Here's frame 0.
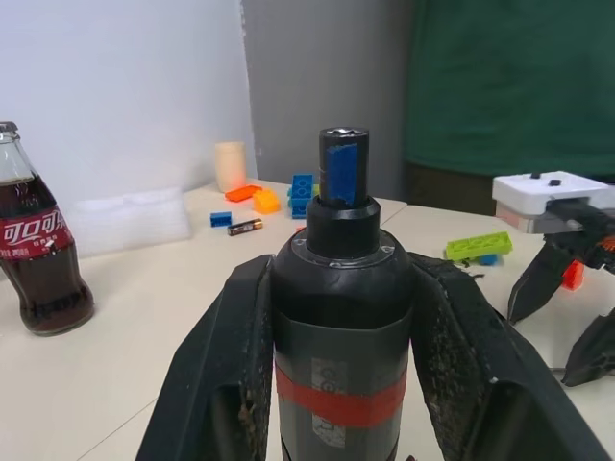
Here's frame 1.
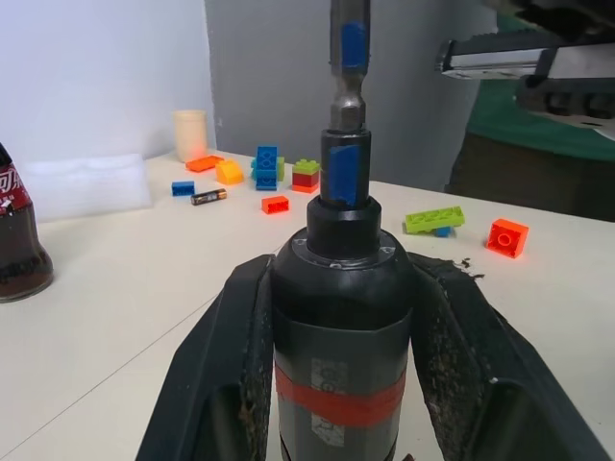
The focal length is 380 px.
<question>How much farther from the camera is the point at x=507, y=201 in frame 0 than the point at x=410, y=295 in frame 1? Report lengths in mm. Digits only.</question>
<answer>149</answer>
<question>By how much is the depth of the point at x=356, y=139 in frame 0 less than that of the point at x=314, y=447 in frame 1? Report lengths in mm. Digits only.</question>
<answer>21</answer>
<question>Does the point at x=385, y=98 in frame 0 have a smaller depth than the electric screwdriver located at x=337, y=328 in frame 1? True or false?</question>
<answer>False.</answer>
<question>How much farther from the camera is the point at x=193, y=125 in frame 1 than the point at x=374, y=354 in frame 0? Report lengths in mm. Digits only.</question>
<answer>594</answer>
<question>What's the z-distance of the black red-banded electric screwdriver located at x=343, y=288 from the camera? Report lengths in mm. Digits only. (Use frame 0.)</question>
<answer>76</answer>
